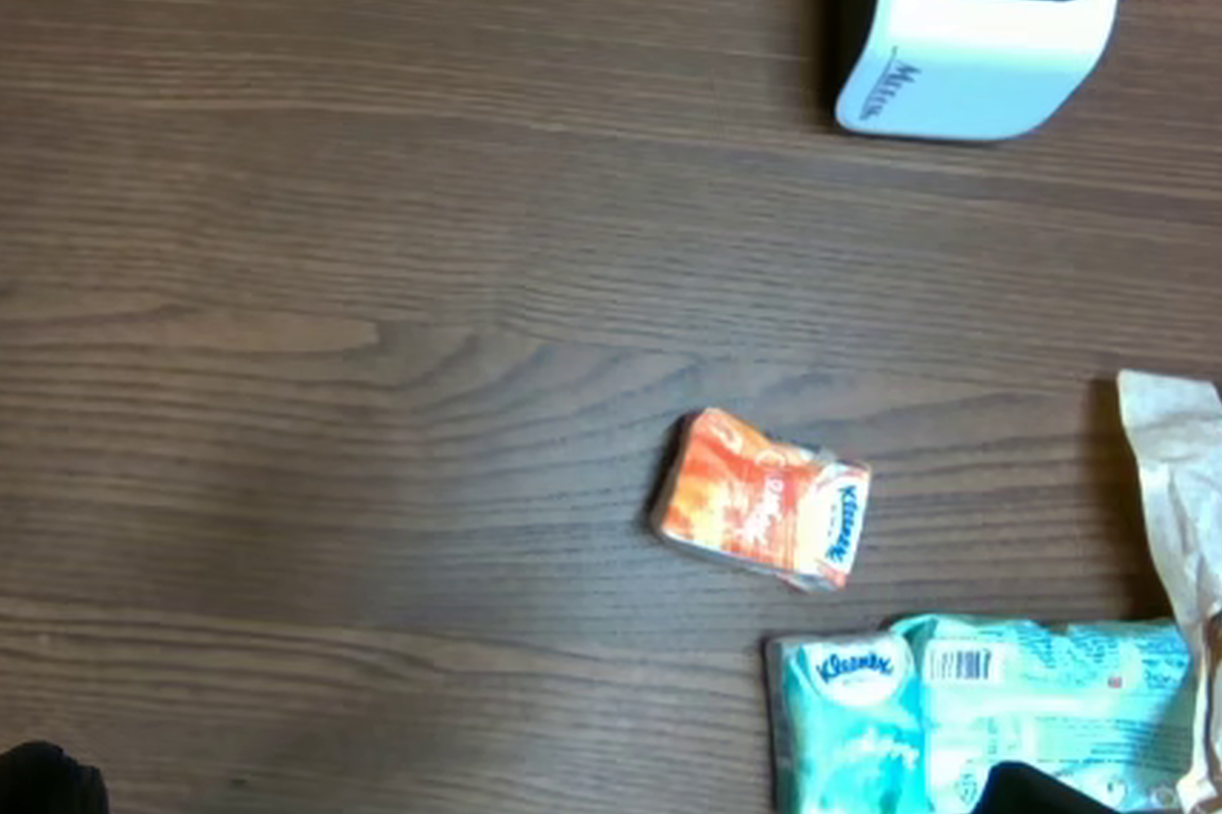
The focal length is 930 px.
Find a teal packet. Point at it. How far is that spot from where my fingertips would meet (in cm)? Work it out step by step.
Where the fingertips would meet: at (521, 803), depth ~ 9.5 cm
Teal packet: at (840, 681), depth ~ 34.5 cm
Ahead = object depth - fingertip depth = 34.5 - 9.5 = 25.0 cm
Right of the fingertips ~ 11.7 cm
Down from the fingertips ~ 4.3 cm
Distance = sqrt(ahead**2 + right**2 + down**2) = sqrt(25.0**2 + 11.7**2 + 4.3**2) = 27.9 cm
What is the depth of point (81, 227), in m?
0.371
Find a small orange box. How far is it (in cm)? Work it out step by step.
Location: (763, 501)
Edges: (674, 468), (857, 533)
Apparent span = sqrt((857 - 674)**2 + (533 - 468)**2) = 194 px
True span ~ 7.3 cm
Distance from the camera = focal length * true span / apparent span = 930 * 7.3 / 194 = 35.0 cm
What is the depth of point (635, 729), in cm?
36.8
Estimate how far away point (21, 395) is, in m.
0.365
